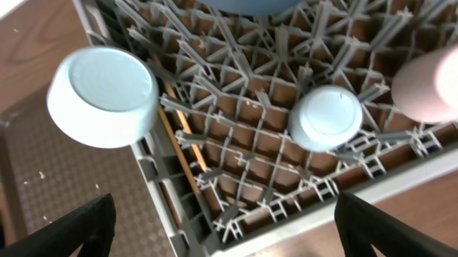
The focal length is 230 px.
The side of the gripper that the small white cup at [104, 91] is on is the left.
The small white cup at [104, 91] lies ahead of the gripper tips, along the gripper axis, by 6.2 in.
